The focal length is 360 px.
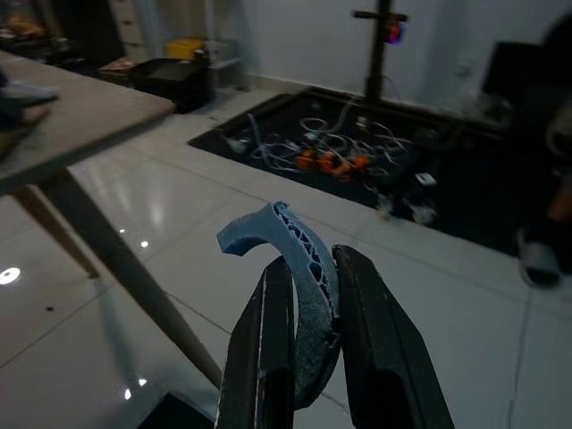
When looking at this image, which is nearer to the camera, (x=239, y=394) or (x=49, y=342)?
(x=239, y=394)

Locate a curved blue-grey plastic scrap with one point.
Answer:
[288,259]

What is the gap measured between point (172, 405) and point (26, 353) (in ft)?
1.45

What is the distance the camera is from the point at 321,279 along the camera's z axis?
86 millimetres

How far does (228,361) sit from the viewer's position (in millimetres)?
73

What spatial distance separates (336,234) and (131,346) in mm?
709

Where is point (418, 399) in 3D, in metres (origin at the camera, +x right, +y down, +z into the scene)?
(0.023, 0.033, 0.063)

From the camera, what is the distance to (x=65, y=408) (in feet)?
2.73

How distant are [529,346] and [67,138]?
1075mm

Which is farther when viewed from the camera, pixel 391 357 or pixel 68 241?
pixel 68 241

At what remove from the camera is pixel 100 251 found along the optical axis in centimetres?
52.6

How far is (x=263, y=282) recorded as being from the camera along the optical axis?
0.08 m

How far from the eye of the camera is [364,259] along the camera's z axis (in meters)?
0.09

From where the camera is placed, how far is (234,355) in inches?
2.84

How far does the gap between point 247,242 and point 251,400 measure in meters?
0.06

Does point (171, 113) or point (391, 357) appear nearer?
point (391, 357)

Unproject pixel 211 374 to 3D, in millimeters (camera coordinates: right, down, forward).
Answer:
(-163, 359, 785)

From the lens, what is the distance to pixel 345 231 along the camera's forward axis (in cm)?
126.8
